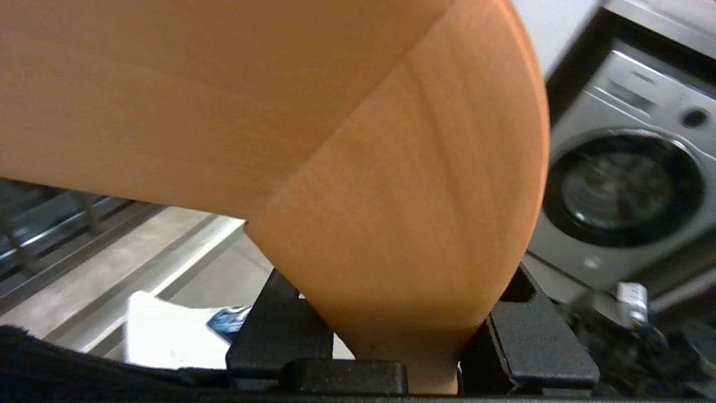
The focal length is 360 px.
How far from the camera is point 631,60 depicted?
3.455 feet

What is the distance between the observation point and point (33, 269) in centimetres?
72.3

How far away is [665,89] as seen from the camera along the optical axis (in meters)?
1.050

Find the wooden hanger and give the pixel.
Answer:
(358,168)

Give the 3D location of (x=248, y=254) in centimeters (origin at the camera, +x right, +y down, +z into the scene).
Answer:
(-39.9, 18.1, 128.2)

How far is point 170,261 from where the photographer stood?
0.938 metres

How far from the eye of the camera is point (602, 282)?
143.7 centimetres

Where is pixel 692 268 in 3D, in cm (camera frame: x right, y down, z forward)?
(110.5, 22.6, 124.0)

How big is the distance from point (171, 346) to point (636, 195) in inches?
55.20

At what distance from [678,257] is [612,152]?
0.463 meters

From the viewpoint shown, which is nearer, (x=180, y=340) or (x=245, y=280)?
(x=180, y=340)

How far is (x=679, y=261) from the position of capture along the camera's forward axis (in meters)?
1.264

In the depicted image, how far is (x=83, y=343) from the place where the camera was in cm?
75.2

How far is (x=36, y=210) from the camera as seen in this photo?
0.675m

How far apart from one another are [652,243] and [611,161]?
13.68 inches

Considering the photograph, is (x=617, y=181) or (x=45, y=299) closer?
(x=45, y=299)

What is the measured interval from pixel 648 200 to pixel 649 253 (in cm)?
22.8
